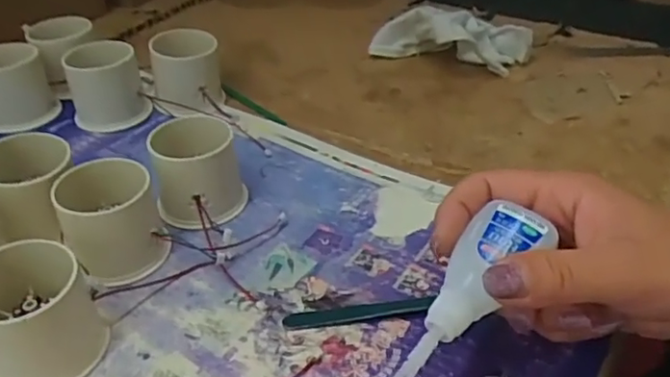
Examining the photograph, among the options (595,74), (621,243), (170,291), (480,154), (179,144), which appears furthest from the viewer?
(595,74)

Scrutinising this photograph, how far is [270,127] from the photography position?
456mm

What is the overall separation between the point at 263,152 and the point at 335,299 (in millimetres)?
147

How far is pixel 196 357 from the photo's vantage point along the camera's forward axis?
0.962 feet

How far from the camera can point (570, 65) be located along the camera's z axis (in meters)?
0.535

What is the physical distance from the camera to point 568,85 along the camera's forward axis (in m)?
0.509

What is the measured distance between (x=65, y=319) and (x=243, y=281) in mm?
90

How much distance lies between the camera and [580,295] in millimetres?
225

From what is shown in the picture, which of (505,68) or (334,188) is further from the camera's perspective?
(505,68)

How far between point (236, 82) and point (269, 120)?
0.070 metres

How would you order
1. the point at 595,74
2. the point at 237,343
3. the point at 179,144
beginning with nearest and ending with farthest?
1. the point at 237,343
2. the point at 179,144
3. the point at 595,74

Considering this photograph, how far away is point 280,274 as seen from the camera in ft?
1.112

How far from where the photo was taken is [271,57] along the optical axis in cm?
56.0

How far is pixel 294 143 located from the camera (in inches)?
17.39

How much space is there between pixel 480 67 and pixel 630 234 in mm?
326

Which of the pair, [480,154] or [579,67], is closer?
[480,154]

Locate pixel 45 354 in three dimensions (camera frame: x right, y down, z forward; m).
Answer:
(-0.137, 0.079, 0.286)

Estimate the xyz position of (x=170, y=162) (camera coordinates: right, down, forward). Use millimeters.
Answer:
(-94, -15, 345)

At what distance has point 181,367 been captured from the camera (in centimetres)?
28.9

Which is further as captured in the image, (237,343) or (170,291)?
(170,291)

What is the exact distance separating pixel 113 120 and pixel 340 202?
7.51 inches

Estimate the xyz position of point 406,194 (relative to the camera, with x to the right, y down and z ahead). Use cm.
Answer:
(4.6, 0.4, 39.2)

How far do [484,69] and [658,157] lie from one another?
175mm
